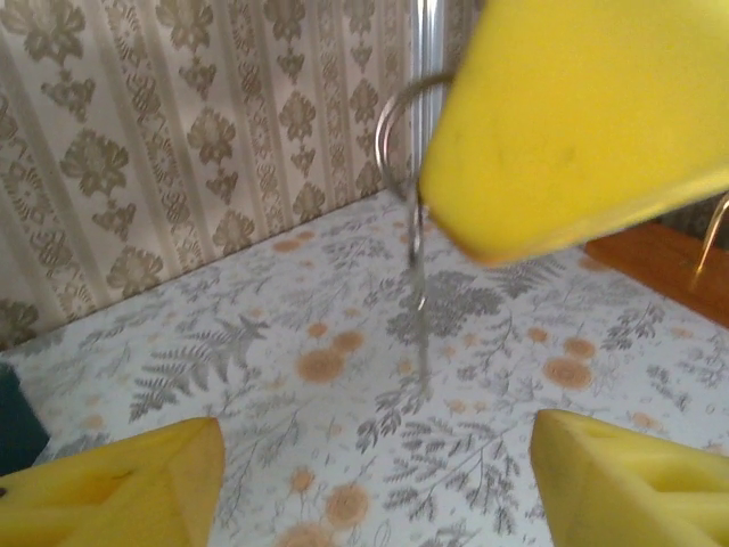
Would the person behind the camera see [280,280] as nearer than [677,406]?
No

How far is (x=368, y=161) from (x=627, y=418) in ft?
1.93

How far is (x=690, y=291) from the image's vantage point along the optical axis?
47.6 cm

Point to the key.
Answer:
(418, 298)

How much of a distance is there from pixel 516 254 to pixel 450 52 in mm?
824

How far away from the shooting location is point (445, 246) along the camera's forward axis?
61.2cm

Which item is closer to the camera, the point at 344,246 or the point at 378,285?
the point at 378,285

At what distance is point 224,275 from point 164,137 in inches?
7.12

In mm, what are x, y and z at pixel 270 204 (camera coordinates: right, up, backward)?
(-147, 104, -665)

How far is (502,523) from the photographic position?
0.28 meters

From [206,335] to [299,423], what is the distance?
6.53 inches

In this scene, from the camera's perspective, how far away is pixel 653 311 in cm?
45.8

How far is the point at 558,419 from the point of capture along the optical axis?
3.29 inches

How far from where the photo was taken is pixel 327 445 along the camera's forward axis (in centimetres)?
33.5

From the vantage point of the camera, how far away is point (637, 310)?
18.19 inches

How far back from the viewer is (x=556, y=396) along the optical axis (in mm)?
365

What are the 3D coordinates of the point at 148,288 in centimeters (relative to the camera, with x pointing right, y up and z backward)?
(-27.9, -1.9, -56.0)

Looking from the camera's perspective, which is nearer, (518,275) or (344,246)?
(518,275)
